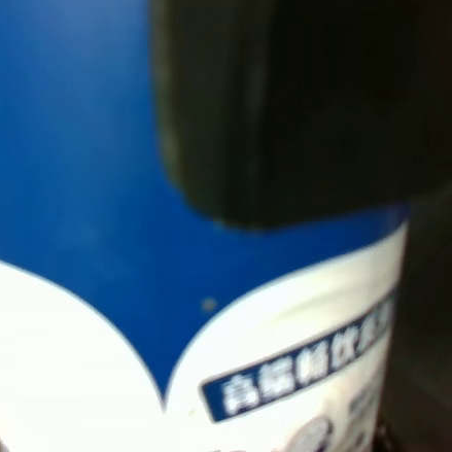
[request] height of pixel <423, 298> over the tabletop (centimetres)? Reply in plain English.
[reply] It's 0.0 centimetres up.
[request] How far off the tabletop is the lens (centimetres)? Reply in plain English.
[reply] It's 34.2 centimetres up.
